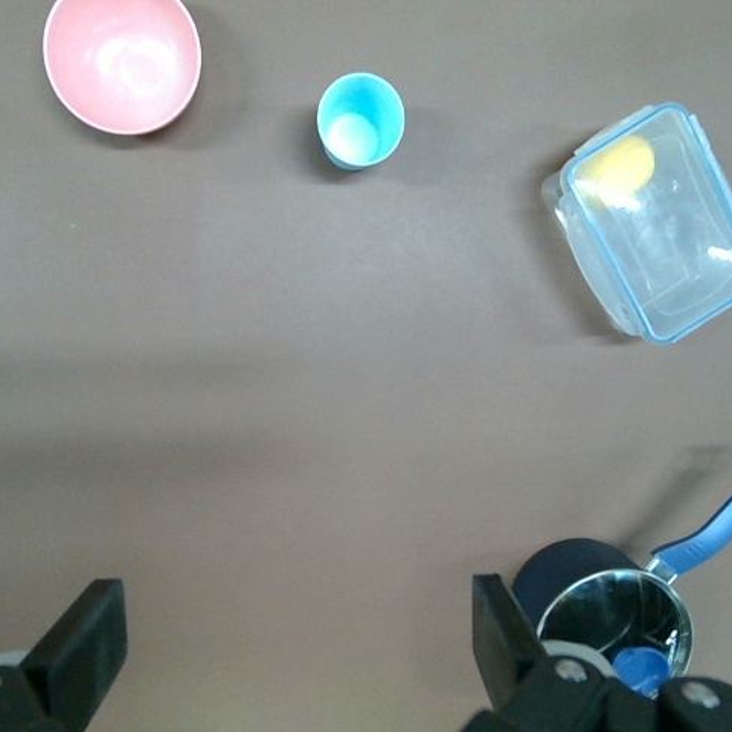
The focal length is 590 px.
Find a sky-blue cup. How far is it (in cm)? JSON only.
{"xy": [362, 110], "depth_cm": 57.0}
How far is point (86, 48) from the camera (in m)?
0.546
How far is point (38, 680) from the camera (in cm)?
11.1
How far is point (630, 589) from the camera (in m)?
0.581
